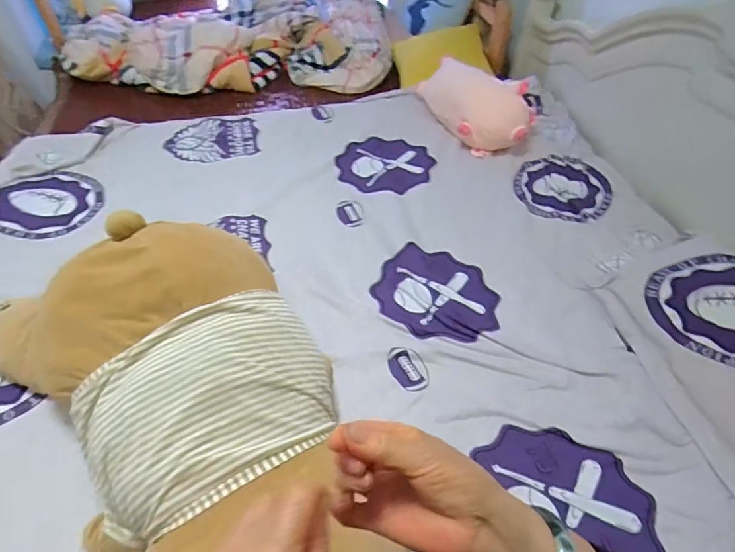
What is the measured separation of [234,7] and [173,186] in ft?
4.75

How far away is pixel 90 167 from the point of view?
1521 millimetres

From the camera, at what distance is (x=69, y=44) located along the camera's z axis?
2021mm

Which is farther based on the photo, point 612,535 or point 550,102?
point 550,102

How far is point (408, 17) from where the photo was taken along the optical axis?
2223 millimetres

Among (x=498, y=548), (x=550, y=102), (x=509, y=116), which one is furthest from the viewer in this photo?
(x=550, y=102)

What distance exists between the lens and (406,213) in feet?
4.70

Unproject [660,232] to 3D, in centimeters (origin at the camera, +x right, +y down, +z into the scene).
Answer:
(81.6, -12.1, 127.1)

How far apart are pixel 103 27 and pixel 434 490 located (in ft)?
8.59

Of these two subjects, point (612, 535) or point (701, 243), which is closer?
point (612, 535)

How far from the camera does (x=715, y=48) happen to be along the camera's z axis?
1.16 metres

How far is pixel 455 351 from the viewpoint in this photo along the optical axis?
42.71 inches

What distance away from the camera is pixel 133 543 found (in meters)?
0.76

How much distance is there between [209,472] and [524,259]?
1.00 meters

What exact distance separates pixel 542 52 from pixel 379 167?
0.93 meters

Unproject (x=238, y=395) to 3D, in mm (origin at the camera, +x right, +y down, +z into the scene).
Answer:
(-219, 202, 772)

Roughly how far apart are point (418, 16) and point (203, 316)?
1.94 metres

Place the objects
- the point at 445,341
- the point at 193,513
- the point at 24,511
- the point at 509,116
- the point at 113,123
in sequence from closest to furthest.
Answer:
the point at 193,513, the point at 24,511, the point at 445,341, the point at 509,116, the point at 113,123

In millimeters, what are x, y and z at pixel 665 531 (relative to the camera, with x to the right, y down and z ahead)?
(541, 463, 830)

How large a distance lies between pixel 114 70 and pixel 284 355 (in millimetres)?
1838

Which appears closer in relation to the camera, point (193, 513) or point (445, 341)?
point (193, 513)

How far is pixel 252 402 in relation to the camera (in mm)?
777

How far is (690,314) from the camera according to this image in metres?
1.07
